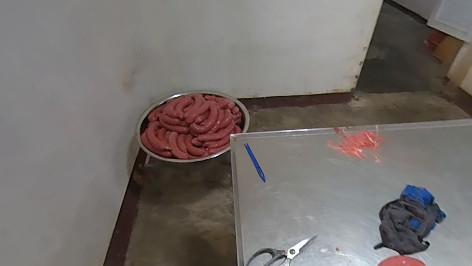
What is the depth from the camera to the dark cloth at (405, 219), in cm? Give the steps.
Edges: (379, 215), (446, 215)
Physical span across the view: about 17.9 cm
Span in pixels = 446 - 379 = 67 px
Focal length: about 260 px
Distance from the camera = focal length * physical span / span in pixels = 260 * 17.9 / 67 = 69.5 cm
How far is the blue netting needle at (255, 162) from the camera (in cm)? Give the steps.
Edges: (245, 143), (265, 182)
Physical span across the view: about 14.9 cm
Span in pixels = sqrt((265 - 245)^2 + (182 - 143)^2) = 44 px
Distance from the camera = focal length * physical span / span in pixels = 260 * 14.9 / 44 = 88.0 cm
